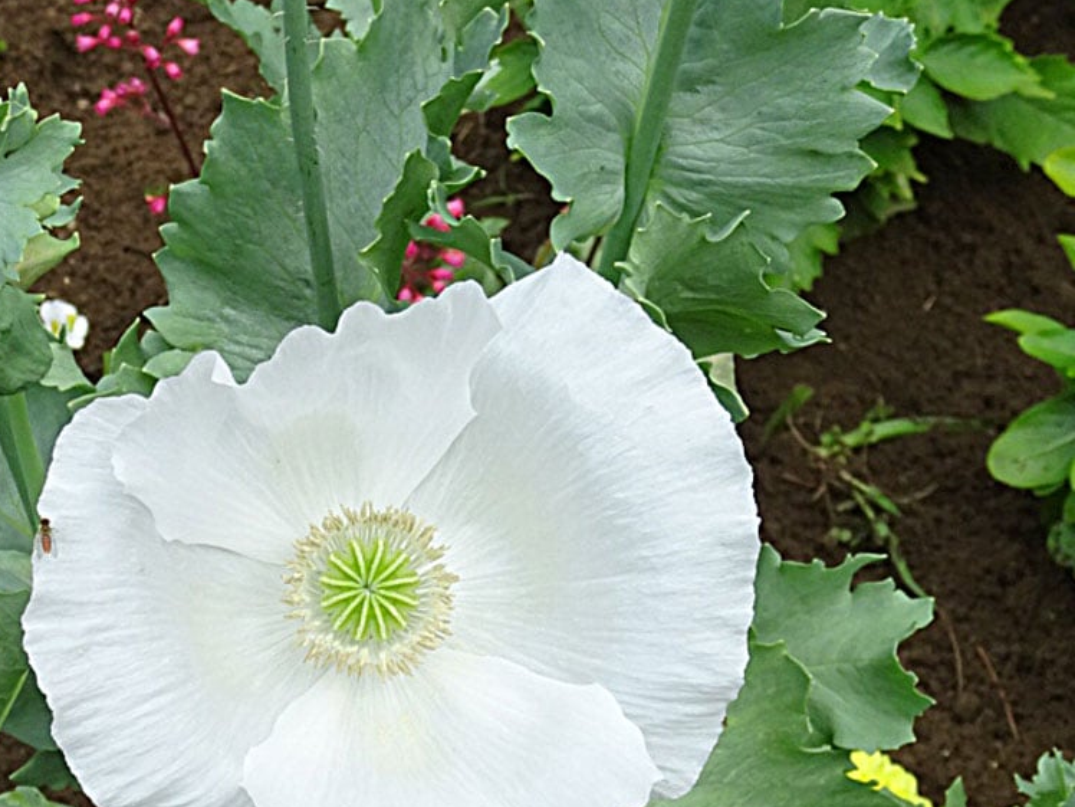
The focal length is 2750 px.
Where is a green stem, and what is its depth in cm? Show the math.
Position in the image: (19, 446)
Edges: (5, 396), (36, 528)
Apparent size = √((36 − 5)² + (528 − 396)²) = 136 px
Physical size ≈ 2.4 cm
Distance from the camera = focal length × physical size ÷ apparent size = 2750 × 2.4 ÷ 136 = 48.5 cm
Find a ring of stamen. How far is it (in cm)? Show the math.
Position in the image: (370, 590)
Edges: (345, 507), (394, 673)
Apparent size = √((394 − 345)² + (673 − 507)²) = 173 px
Physical size ≈ 2.7 cm
Distance from the camera = focal length × physical size ÷ apparent size = 2750 × 2.7 ÷ 173 = 42.9 cm
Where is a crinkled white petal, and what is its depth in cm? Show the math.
Position in the image: (601, 512)
Edges: (536, 275), (679, 793)
Apparent size = √((679 − 536)² + (793 − 275)²) = 537 px
Physical size ≈ 8.0 cm
Distance from the camera = focal length × physical size ÷ apparent size = 2750 × 8.0 ÷ 537 = 41.0 cm
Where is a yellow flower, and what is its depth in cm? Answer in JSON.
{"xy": [886, 777], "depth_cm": 71.9}
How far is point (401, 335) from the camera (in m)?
0.40
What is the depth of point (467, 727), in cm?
41.7
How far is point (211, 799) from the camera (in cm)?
41.1
